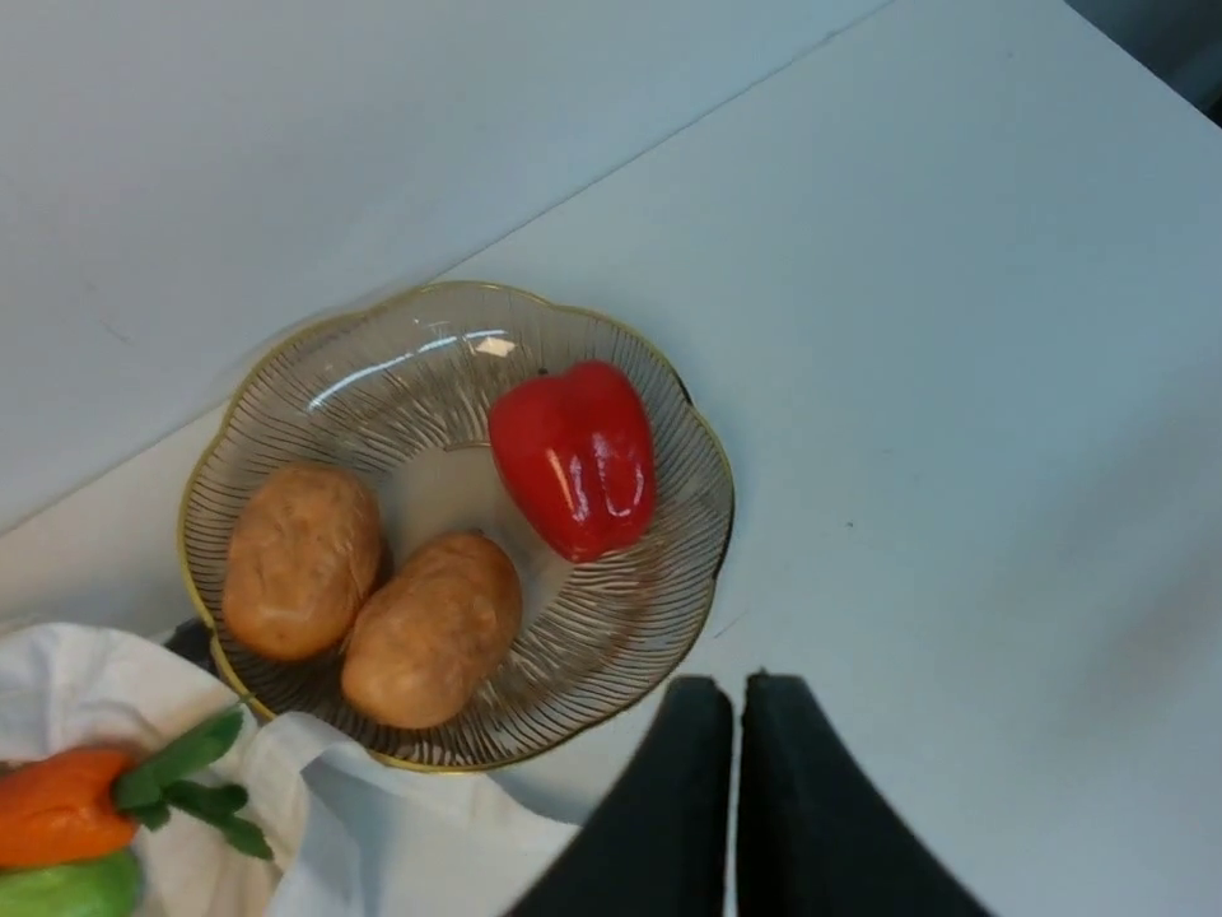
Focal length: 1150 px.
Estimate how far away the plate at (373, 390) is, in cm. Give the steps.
True size: about 24.1 cm
Opposite edges: (205, 452), (710, 603)
Apparent size = sqrt((710 - 205)^2 + (603 - 452)^2) = 527 px
Distance = focal length * true size / apparent size = 1150 * 24.1 / 527 = 52.6 cm
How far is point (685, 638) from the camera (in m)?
0.528
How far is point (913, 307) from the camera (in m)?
0.676
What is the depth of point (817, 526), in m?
0.599
